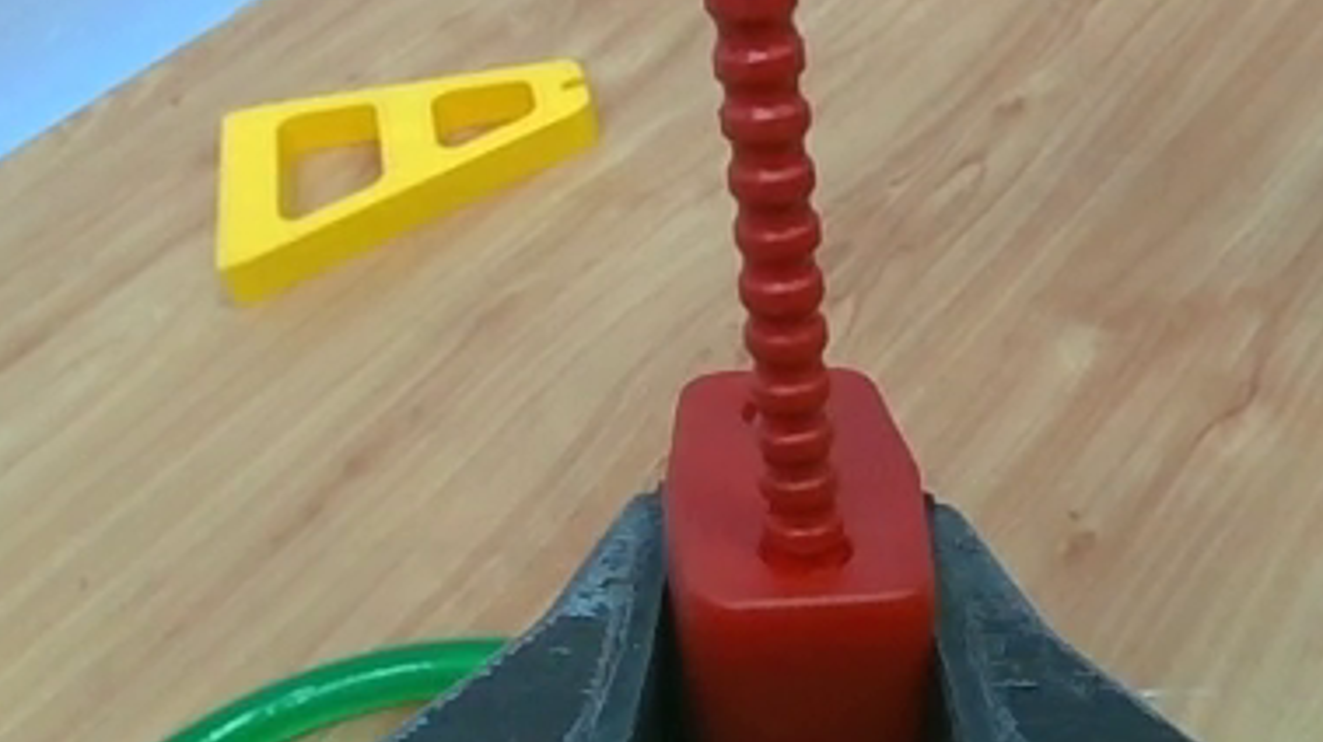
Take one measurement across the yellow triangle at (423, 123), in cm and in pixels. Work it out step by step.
Physical span ≈ 12.2 cm
Endpoints: (217, 219), (560, 60)
Span in pixels = √((560 − 217)² + (219 − 60)²) = 378 px
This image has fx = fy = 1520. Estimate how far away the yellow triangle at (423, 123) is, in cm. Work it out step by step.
Distance = focal length × physical span ÷ span in pixels = 1520 × 12.2 ÷ 378 = 49.1 cm
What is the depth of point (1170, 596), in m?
0.329
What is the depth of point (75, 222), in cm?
51.6
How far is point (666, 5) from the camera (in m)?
0.565
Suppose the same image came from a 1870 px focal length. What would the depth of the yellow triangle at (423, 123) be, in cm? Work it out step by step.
Distance = focal length × physical span ÷ span in pixels = 1870 × 12.2 ÷ 378 = 60.4 cm
